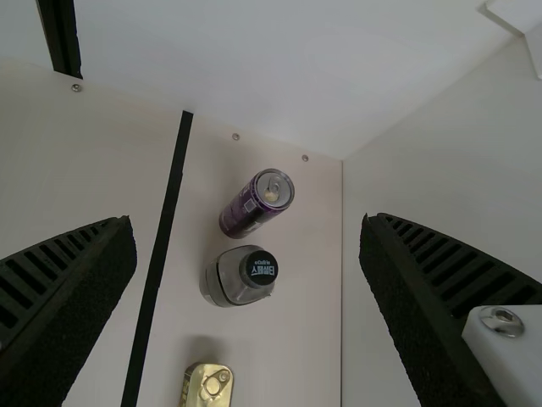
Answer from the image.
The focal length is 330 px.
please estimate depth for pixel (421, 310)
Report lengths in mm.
Its depth is about 71 millimetres.
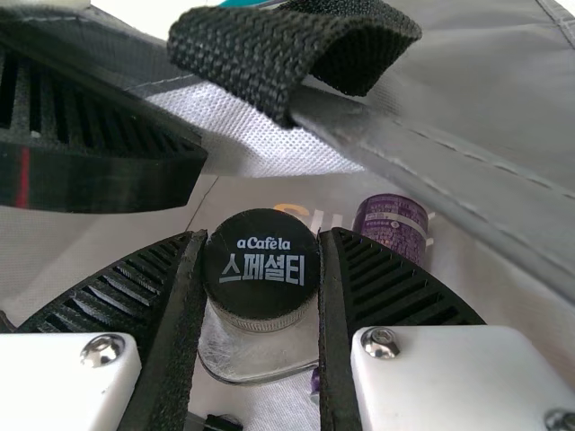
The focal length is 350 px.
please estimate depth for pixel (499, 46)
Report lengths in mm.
Its depth is about 379 millimetres.
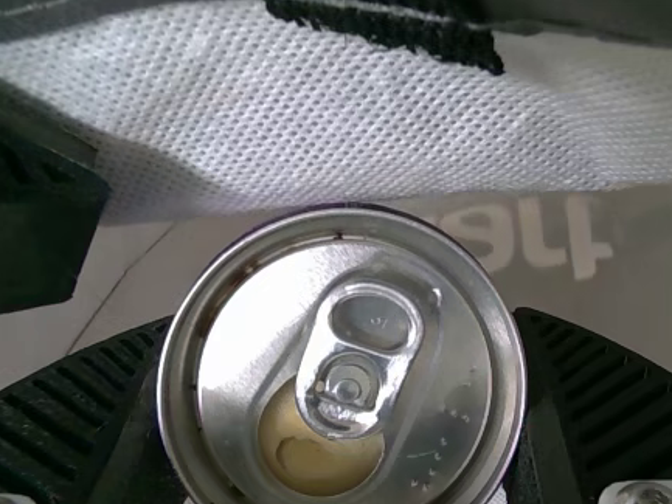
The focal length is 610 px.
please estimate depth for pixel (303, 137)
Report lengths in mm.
Its depth is about 83 millimetres.
